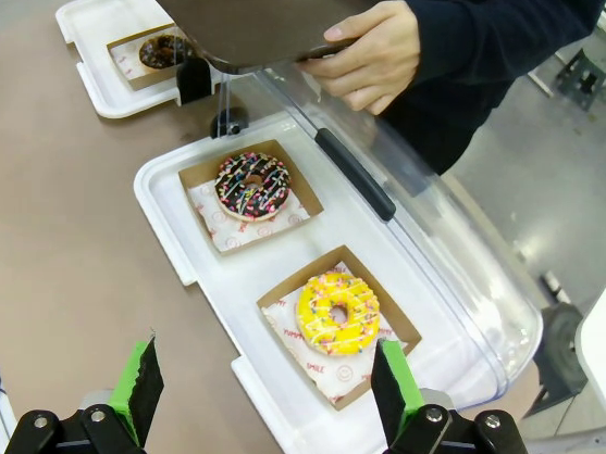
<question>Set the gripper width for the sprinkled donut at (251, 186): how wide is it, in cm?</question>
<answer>9 centimetres</answer>
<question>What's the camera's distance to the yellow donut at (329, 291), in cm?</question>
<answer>42 centimetres</answer>
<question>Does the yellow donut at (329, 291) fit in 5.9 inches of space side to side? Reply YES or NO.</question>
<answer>YES</answer>
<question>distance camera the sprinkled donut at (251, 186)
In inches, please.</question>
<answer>19 inches</answer>
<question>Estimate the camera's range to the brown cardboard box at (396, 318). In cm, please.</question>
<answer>42 centimetres</answer>
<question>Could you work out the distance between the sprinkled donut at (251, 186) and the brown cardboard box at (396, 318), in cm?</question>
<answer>23 centimetres</answer>
